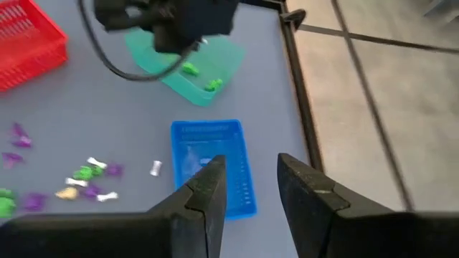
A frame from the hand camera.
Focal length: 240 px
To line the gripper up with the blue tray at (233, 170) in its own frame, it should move 0.6cm left and 15.3cm down.
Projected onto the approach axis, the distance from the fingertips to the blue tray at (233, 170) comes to 25.5cm.
